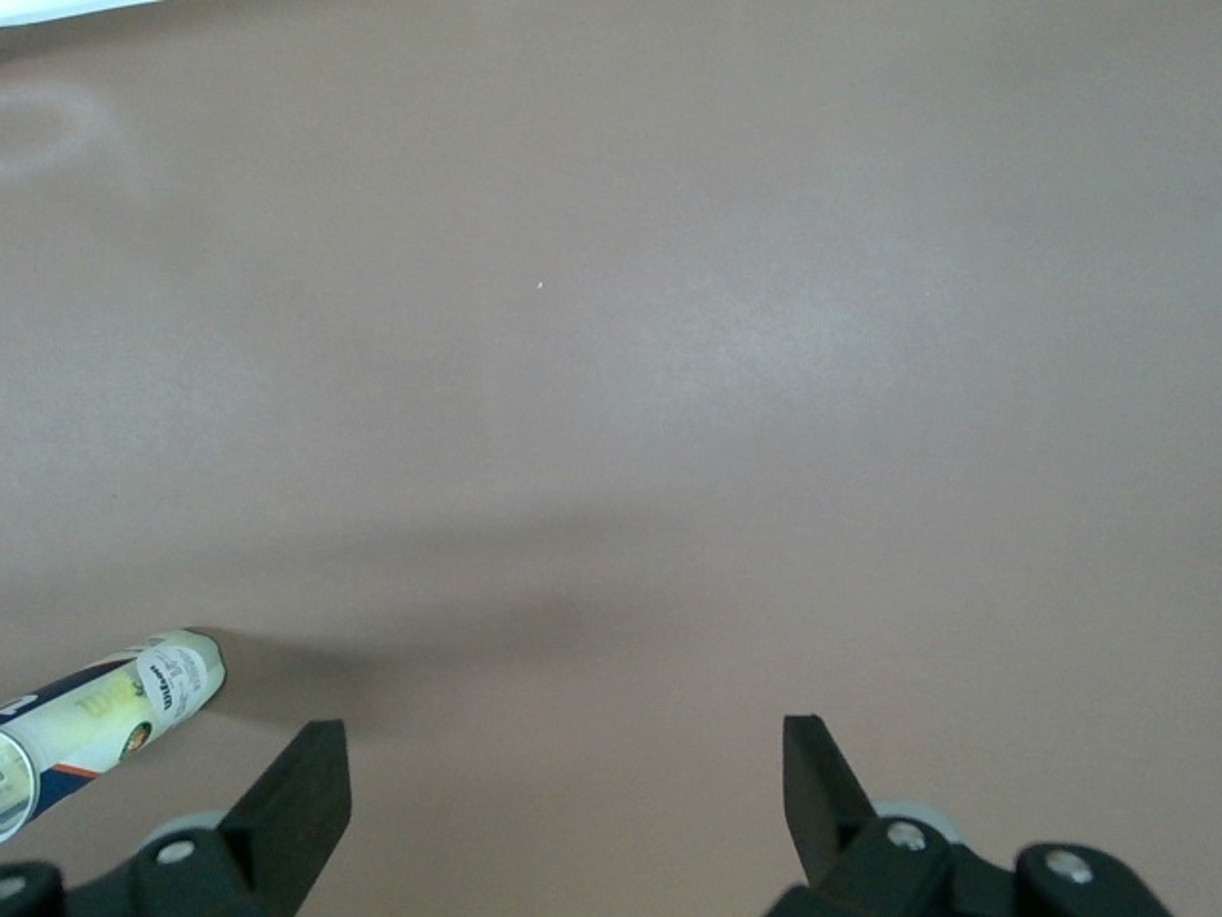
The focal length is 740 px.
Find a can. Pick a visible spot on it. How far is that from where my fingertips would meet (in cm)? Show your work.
Where the fingertips would meet: at (566, 730), depth ≈ 16.4 cm
Can: at (107, 711), depth ≈ 50.6 cm
Forward = object depth - fingertip depth = 50.6 - 16.4 = 34.2 cm
Right of the fingertips ≈ -34.0 cm
Down from the fingertips ≈ 11.3 cm
Straight-line distance = √(forward² + right² + down²) = √(34.2² + (-34.0)² + 11.3²) = 49.5 cm
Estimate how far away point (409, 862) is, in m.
0.64
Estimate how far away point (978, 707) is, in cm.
61.0
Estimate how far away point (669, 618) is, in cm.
61.8
